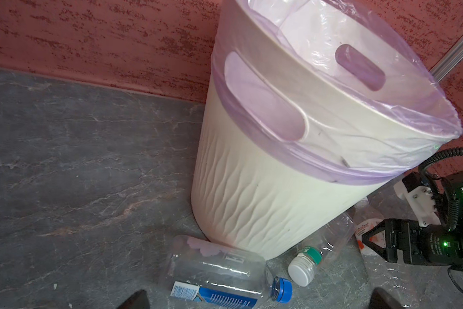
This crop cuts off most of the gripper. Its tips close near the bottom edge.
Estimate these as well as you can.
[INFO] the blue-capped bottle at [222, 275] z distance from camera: 11.1 inches
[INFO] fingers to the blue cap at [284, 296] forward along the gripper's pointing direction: 5.9 inches
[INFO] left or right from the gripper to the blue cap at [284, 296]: right
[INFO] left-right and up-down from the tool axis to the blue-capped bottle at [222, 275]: 1.7 inches to the left, then 5.7 inches down
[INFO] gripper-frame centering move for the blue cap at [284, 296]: 1.5 inches to the right, then 7.8 inches down
